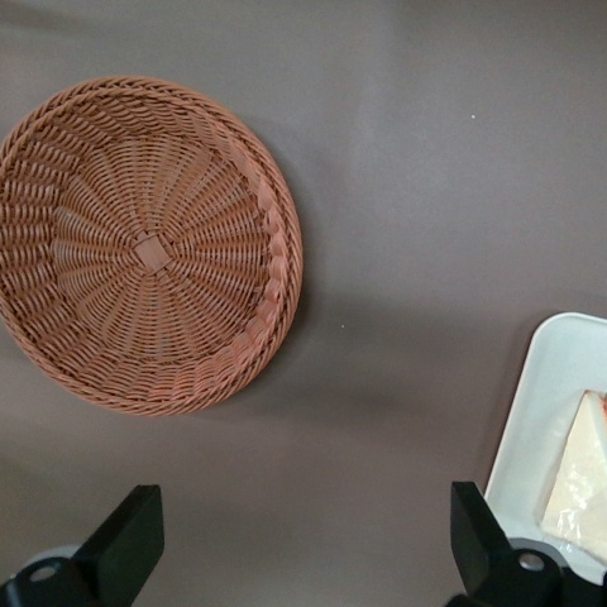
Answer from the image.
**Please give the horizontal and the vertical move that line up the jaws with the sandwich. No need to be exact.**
Right: 24 centimeters, down: 14 centimeters

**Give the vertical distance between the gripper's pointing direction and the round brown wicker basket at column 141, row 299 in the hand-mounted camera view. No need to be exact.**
Up: 1 centimeter

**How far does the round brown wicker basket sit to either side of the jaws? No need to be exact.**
Left: 18 centimeters

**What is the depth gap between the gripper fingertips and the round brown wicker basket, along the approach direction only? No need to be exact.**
32 centimeters

